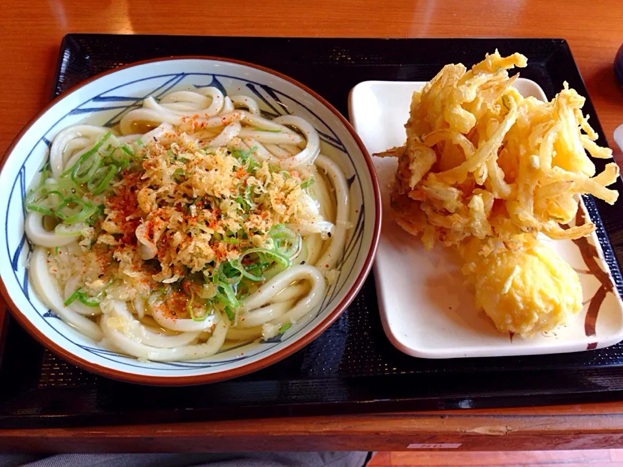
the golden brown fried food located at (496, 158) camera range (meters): 0.35
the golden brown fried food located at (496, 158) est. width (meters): 0.12
